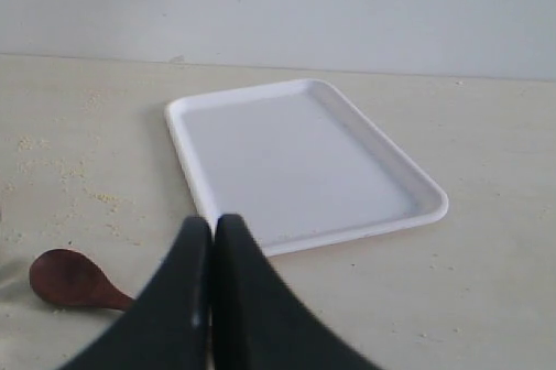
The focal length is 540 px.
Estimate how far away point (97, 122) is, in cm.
58.9
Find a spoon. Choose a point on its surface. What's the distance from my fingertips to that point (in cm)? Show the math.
Where the fingertips would meet: pixel (213, 253), depth: about 12.0 cm
Spoon: pixel (69, 279), depth: about 37.5 cm
Ahead = object depth - fingertip depth = 37.5 - 12.0 = 25.5 cm
Right of the fingertips: about -10.0 cm
Down from the fingertips: about 8.5 cm
Straight-line distance = sqrt(ahead^2 + right^2 + down^2) = sqrt(25.5^2 + (-10.0)^2 + 8.5^2) = 28.7 cm
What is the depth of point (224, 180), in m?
0.485
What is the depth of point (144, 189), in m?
0.480
